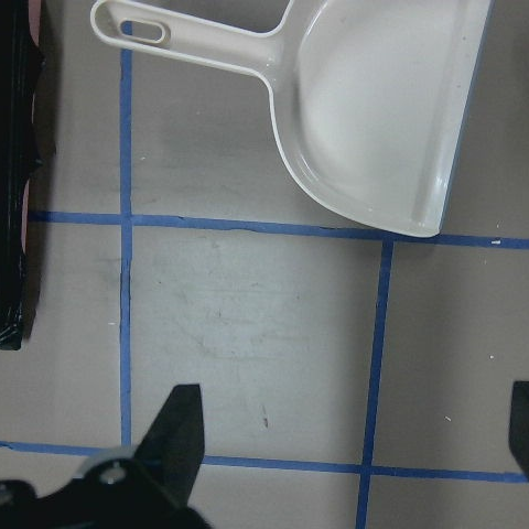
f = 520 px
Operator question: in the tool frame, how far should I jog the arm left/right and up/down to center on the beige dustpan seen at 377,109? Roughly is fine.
It's 3 cm right and 11 cm up.
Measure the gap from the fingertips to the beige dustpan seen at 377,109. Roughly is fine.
About 33 cm straight-line.
